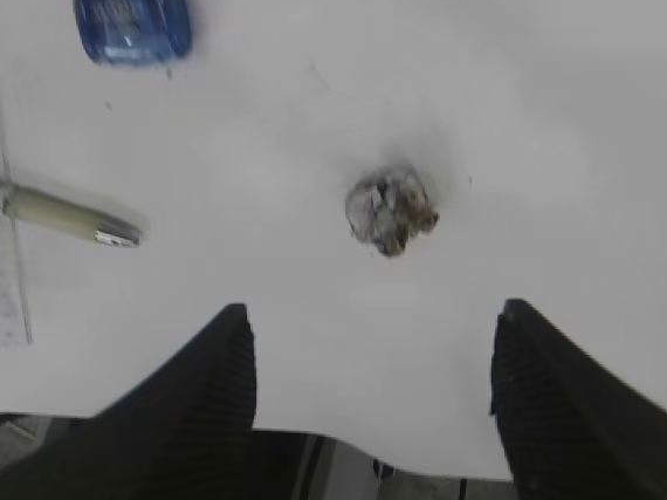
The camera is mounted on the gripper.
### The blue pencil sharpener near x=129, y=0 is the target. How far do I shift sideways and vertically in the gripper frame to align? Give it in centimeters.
It's 8.2 cm to the left and 5.2 cm up.

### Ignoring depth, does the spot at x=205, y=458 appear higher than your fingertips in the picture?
No.

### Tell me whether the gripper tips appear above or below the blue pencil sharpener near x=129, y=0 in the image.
In the image, the gripper tips are below the blue pencil sharpener near x=129, y=0.

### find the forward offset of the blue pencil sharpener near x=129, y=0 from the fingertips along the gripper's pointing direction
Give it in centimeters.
11.4 cm more.

